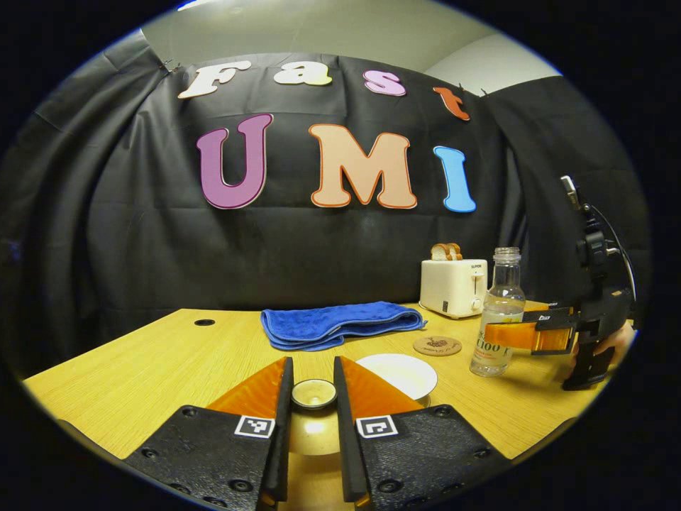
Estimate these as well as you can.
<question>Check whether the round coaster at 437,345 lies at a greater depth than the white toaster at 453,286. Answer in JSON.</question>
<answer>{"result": false}</answer>
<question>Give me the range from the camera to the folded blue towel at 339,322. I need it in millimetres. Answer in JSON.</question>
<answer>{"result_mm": 415}</answer>
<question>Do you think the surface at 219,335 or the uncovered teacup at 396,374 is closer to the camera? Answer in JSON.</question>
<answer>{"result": "uncovered teacup at 396,374"}</answer>
